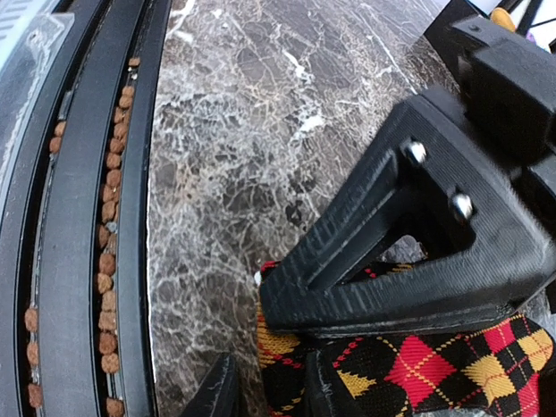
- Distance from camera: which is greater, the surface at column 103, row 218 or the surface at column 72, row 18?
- Farther: the surface at column 72, row 18
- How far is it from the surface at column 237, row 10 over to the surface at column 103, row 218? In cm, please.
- It's about 17.4cm.
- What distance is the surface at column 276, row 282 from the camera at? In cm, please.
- Looks like 9.2cm.
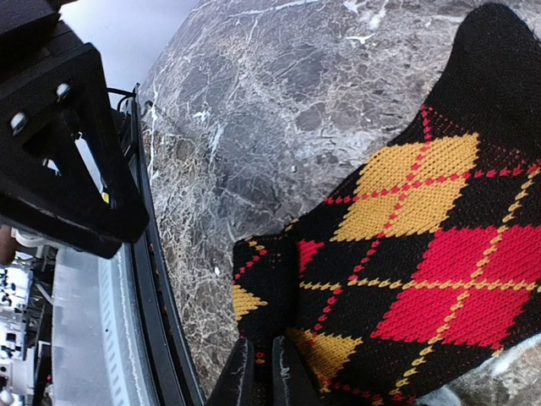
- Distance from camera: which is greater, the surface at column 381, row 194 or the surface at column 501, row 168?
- Farther: the surface at column 381, row 194
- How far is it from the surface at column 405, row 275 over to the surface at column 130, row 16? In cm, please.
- It's about 65.6cm.
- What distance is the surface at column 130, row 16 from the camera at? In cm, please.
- Looks like 47.5cm.
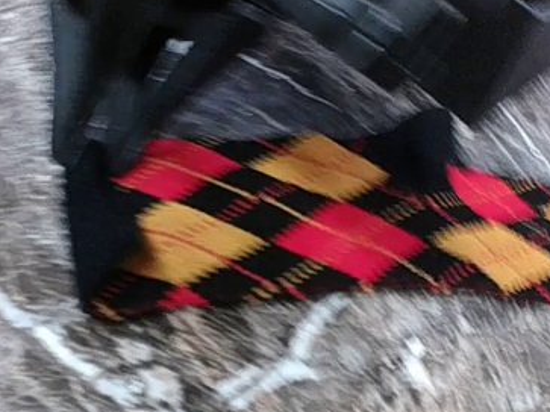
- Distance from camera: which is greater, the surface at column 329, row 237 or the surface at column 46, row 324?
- Farther: the surface at column 329, row 237
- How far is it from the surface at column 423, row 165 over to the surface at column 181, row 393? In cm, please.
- It's about 13.9cm.
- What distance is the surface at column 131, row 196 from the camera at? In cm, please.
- Looks like 18.1cm.
